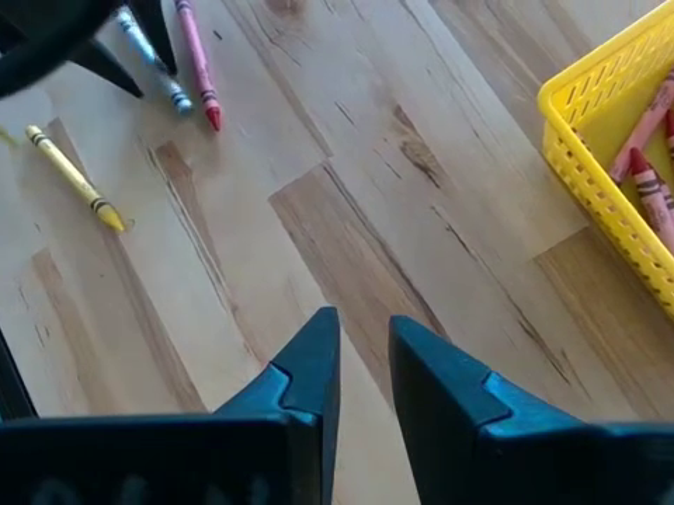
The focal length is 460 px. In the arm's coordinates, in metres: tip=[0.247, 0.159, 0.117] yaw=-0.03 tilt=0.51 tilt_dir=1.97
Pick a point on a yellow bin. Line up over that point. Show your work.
Yellow bin: pixel (596, 97)
Where the gripper would land: (408, 314)
Gap right in the image ≈ 0.088 m
Gap up in the image ≈ 0.101 m
Image right, in the arm's axes = (cos(yaw), sin(yaw)) = (cos(-0.03), sin(-0.03)) = (1.000, -0.030)
Image up, in the arm's axes = (-sin(yaw), cos(yaw)) = (0.030, 1.000)
Move = gap right × image right + gap up × image up = 0.088 × (1.000, -0.030) + 0.101 × (0.030, 1.000) = (0.091, 0.098) m
New position = tip + move = (0.247, 0.159) + (0.091, 0.098) = (0.338, 0.257) m
Length of the move = √(0.091² + 0.098²) = 0.134 m
Lined up already (within 0.02 m)? 0.134 ≥ 0.02, so no
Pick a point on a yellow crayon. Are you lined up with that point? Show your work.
Yellow crayon: pixel (100, 205)
Where the gripper would land: (408, 314)
Gap right in the image ≈ -0.176 m
Gap up in the image ≈ 0.062 m
Image right, in the arm's axes = (cos(yaw), sin(yaw)) = (cos(-0.03), sin(-0.03)) = (1.000, -0.030)
Image up, in the arm's axes = (-sin(yaw), cos(yaw)) = (0.030, 1.000)
Move = gap right × image right + gap up × image up = -0.176 × (1.000, -0.030) + 0.062 × (0.030, 1.000) = (-0.174, 0.067) m
New position = tip + move = (0.247, 0.159) + (-0.174, 0.067) = (0.073, 0.226) m
Length of the move = √((-0.174)² + 0.067²) = 0.186 m
Lined up (within 0.02 m)? 0.186 ≥ 0.02, so no
